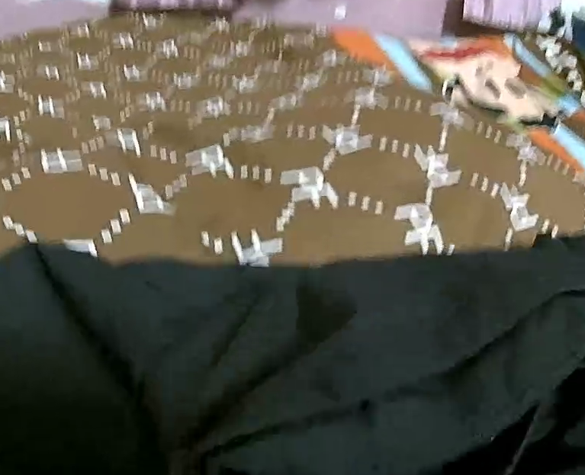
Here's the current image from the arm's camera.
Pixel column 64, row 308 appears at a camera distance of 13.3 cm.
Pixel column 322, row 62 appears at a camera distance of 52.3 cm.
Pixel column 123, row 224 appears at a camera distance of 24.4 cm.
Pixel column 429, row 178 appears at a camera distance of 33.0 cm.
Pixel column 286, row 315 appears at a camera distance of 15.5 cm.
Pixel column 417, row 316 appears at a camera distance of 15.7 cm.
